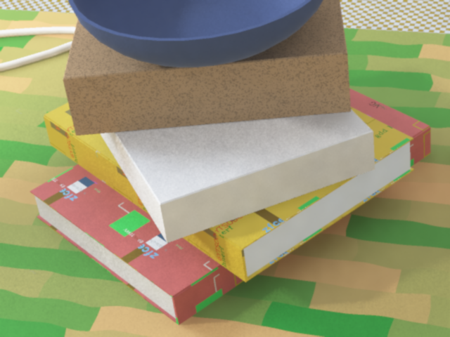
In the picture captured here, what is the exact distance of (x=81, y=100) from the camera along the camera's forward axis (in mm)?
766

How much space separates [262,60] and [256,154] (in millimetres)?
62

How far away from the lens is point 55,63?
1.041 meters

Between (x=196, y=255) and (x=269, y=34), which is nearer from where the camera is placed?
(x=269, y=34)

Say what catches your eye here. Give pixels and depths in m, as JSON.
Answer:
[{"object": "box", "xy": [210, 90], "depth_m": 0.760}]

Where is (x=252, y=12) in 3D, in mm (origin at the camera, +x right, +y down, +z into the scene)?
(19, -109, 791)

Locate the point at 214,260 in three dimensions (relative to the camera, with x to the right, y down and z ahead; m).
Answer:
(-0.007, 0.062, 0.755)

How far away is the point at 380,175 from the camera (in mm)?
788

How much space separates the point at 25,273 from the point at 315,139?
229mm

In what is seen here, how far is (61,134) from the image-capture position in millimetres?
861

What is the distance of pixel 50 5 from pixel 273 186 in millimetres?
2062

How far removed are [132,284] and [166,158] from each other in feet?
0.311

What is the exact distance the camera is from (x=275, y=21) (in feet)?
2.274

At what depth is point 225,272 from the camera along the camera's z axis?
0.756m

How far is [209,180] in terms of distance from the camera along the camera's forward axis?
0.726 meters

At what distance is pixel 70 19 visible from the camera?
1.107 metres

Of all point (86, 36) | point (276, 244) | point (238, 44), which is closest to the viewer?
point (238, 44)

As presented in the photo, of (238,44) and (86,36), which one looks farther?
(86,36)
